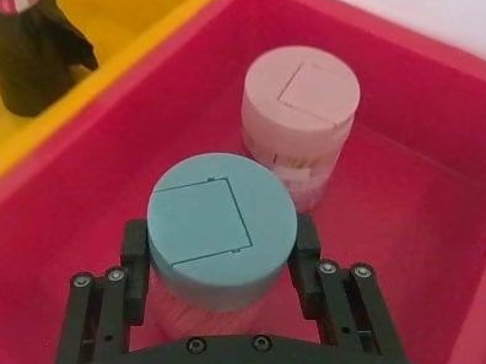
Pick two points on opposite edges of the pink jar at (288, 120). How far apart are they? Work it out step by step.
True span ≈ 4.7 cm
Opposite edges: (242, 100), (343, 144)
Apparent span = sqrt((343 - 242)^2 + (144 - 100)^2) = 110 px
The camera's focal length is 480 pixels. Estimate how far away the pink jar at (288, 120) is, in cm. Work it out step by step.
Distance from the camera = focal length * true span / apparent span = 480 * 4.7 / 110 = 20.5 cm
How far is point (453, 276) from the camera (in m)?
0.22
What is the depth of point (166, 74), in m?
0.24
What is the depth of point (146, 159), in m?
0.27
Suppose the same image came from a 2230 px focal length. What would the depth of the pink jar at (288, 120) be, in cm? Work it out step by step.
Distance from the camera = focal length * true span / apparent span = 2230 * 4.7 / 110 = 95.3 cm
